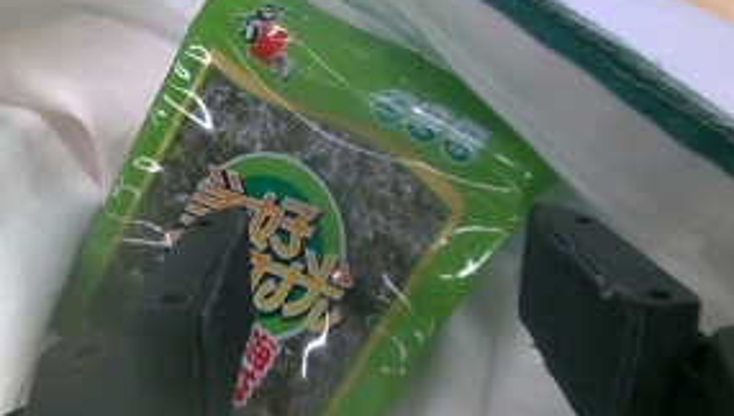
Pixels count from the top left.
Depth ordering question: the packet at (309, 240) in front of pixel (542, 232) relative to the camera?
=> No
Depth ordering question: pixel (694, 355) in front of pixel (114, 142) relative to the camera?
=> Yes
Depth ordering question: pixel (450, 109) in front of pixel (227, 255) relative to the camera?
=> No
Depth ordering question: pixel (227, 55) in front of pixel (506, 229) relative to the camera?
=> No
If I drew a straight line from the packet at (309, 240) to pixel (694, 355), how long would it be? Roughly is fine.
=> About 91 mm
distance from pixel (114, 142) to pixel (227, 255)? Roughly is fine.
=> About 111 mm
